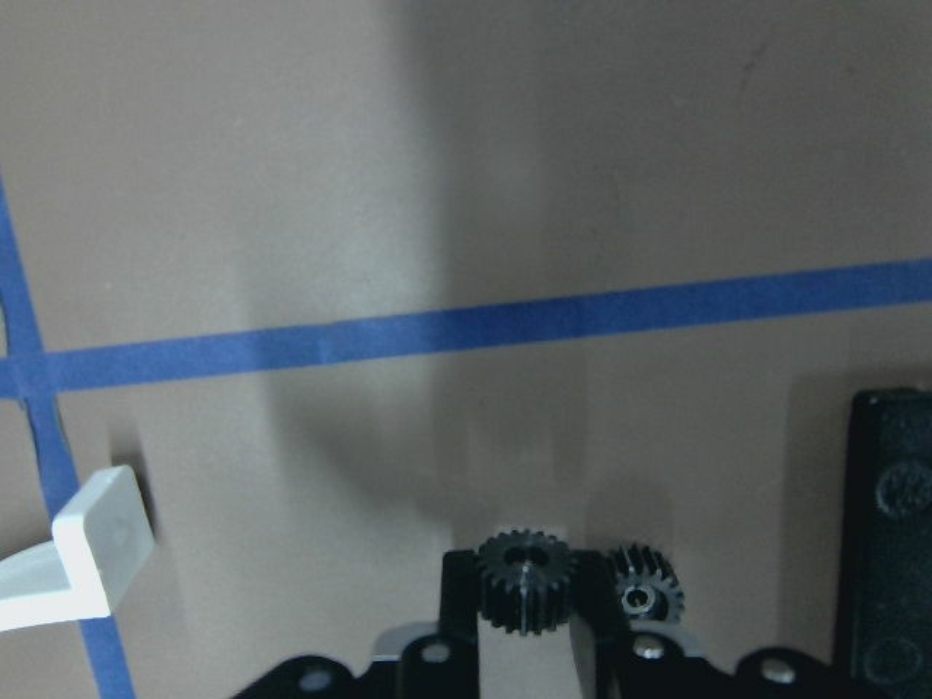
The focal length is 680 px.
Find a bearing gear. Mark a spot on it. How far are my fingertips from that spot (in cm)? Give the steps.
Where the fingertips would meet: at (522, 594), depth ≈ 16.0 cm
Bearing gear: at (526, 567), depth ≈ 14.4 cm
Ahead = object depth - fingertip depth = 14.4 - 16.0 = -1.6 cm
Right of the fingertips ≈ 0.0 cm
Down from the fingertips ≈ -1.1 cm
Straight-line distance = √(ahead² + right² + down²) = √((-1.6)² + 0.0² + (-1.1)²) = 1.9 cm
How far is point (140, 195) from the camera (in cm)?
15.0
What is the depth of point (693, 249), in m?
0.151
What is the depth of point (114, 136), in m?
0.147
